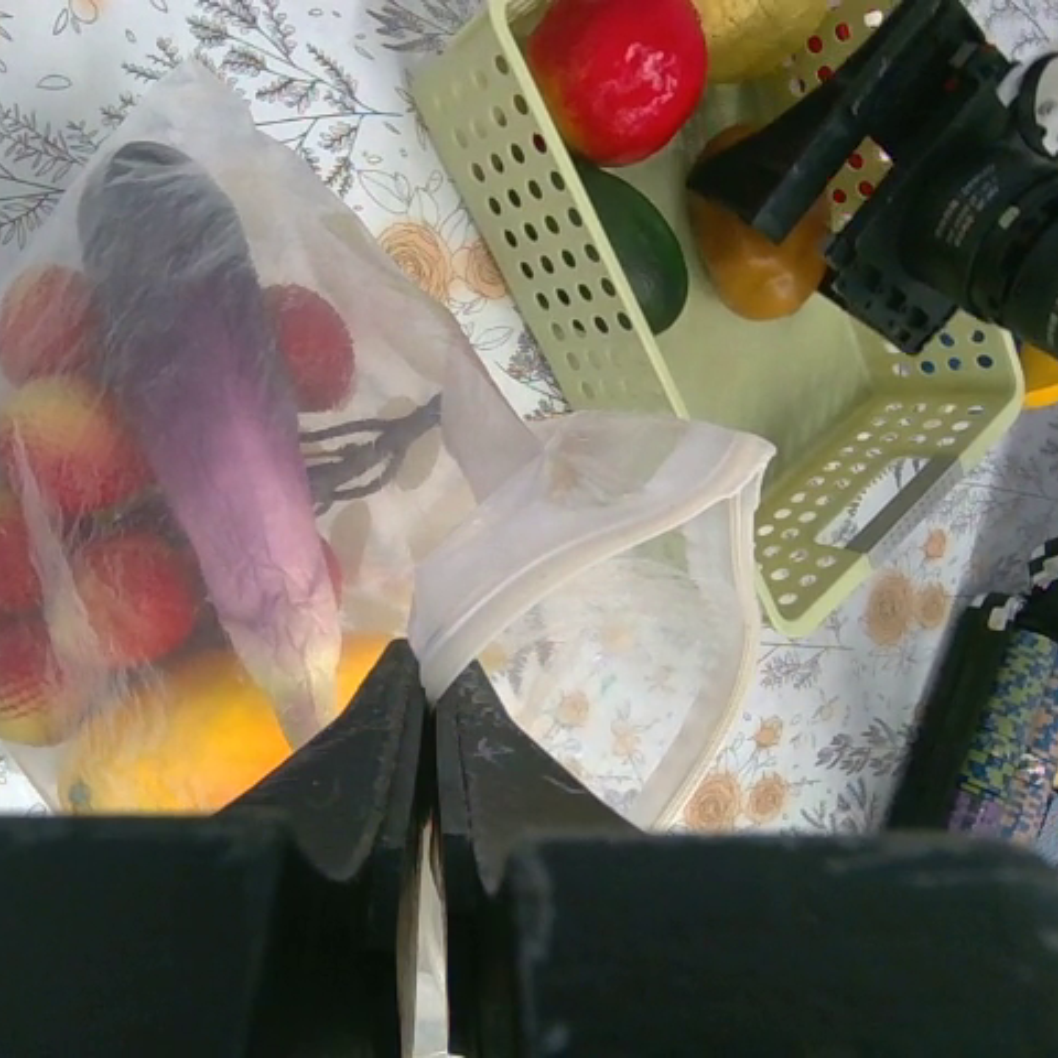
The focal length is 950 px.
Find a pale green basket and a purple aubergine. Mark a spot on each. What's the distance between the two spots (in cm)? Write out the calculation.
Pale green basket: at (856, 406), depth ≈ 52.7 cm
Purple aubergine: at (195, 369), depth ≈ 23.7 cm
Offset in the image plane ≈ 29.4 cm
Depth offset = 52.7 - 23.7 = 29.0 cm
Distance = √(offset in the image plane² + depth offset²) = √(29.4² + 29.0²) = 41.3 cm
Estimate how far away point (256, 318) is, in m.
0.243
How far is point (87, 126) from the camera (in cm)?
33.9
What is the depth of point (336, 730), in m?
0.103
